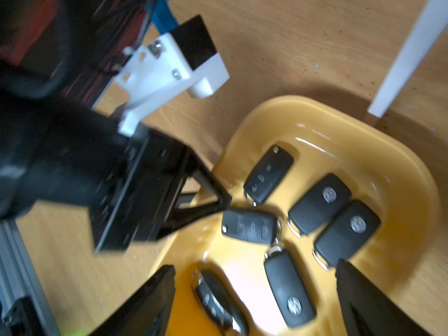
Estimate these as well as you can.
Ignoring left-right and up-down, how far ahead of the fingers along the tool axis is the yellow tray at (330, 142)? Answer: 0.127 meters.
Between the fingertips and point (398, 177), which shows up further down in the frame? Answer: The fingertips.
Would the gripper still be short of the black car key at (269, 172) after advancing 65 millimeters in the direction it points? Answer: Yes.
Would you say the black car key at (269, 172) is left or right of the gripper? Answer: Right.
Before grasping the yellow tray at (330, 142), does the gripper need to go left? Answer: No.
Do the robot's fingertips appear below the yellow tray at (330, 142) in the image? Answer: Yes.
